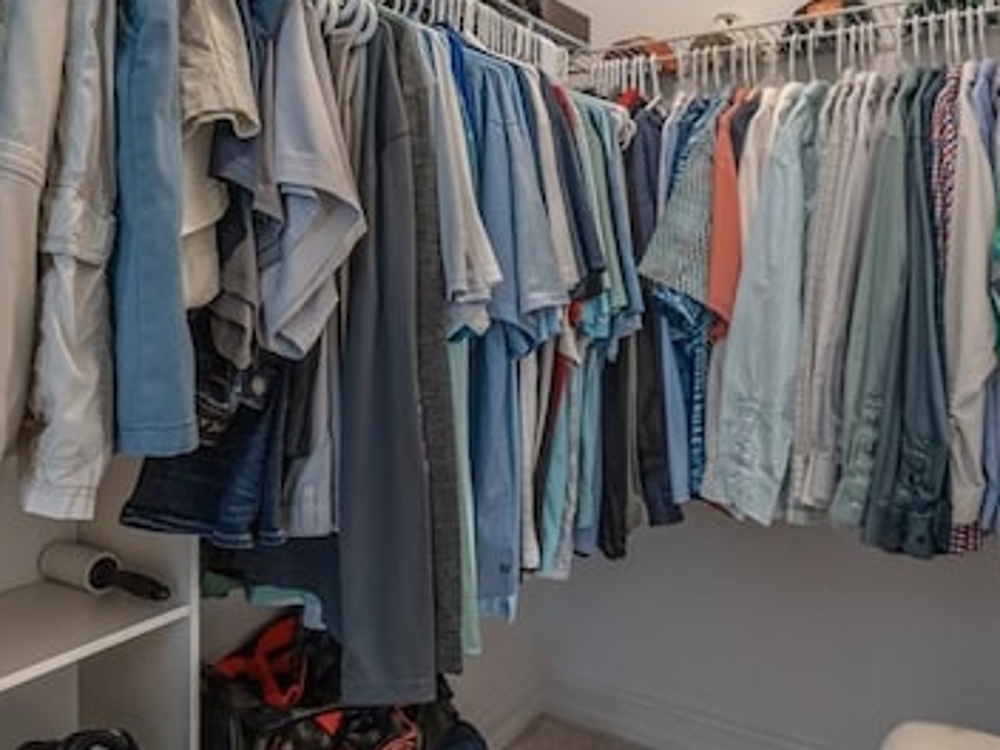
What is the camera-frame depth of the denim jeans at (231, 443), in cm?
84.8
